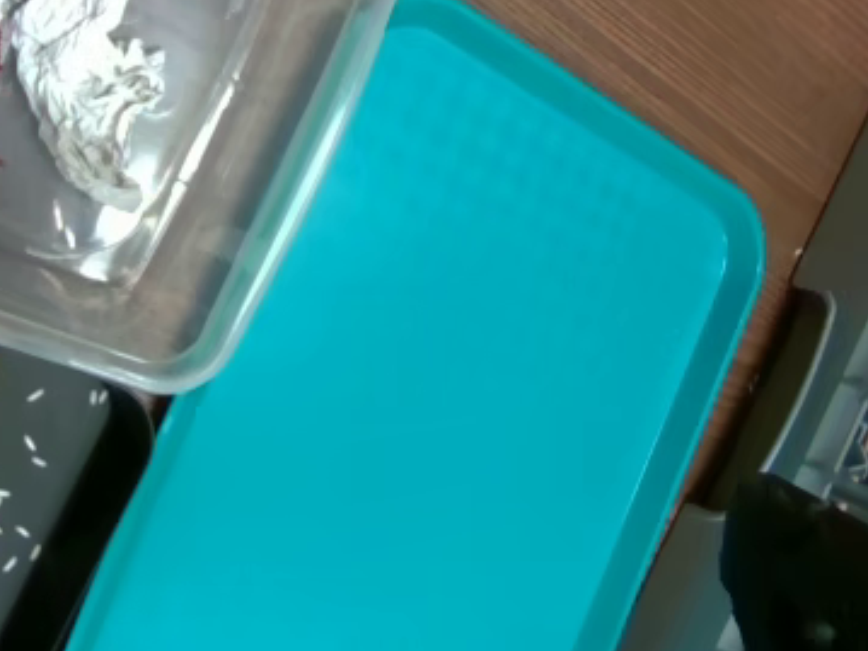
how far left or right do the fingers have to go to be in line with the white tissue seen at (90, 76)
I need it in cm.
left 9.4
